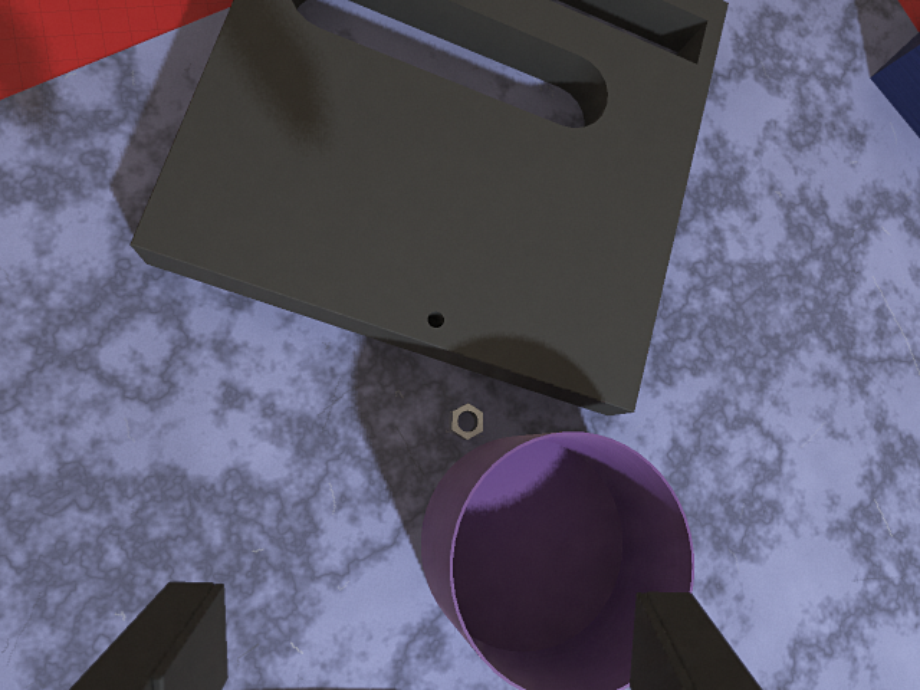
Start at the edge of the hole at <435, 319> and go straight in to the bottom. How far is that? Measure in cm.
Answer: 1.3
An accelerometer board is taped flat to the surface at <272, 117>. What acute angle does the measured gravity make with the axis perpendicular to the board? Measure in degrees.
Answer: 0
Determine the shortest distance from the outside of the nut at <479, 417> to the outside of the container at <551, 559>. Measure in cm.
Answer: 0.5
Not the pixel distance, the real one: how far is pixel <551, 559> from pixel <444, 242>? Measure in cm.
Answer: 13.5
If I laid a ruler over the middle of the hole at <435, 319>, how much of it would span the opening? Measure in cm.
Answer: 0.6
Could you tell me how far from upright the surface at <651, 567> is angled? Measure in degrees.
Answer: 0
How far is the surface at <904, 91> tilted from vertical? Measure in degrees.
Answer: 0
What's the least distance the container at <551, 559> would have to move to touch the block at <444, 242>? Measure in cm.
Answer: 1.8
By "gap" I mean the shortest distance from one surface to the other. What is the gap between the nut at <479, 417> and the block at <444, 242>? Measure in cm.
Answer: 1.4
